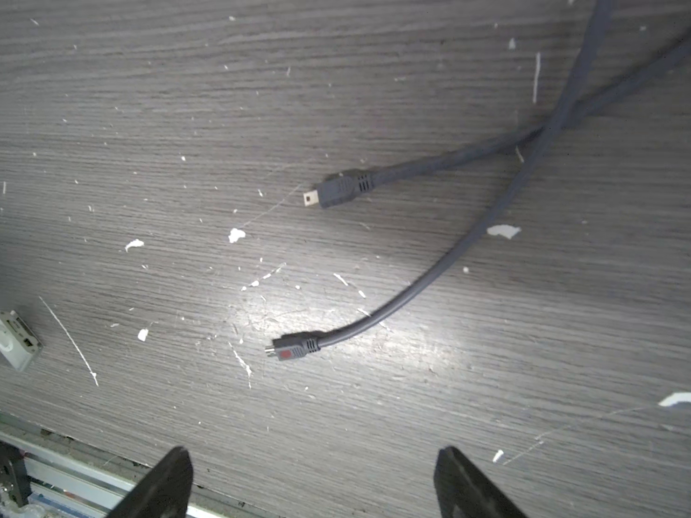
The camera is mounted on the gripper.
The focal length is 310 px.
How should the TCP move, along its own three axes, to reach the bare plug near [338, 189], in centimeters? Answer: It needs 0.8 cm to the right, 5.8 cm up and 9.2 cm forward.
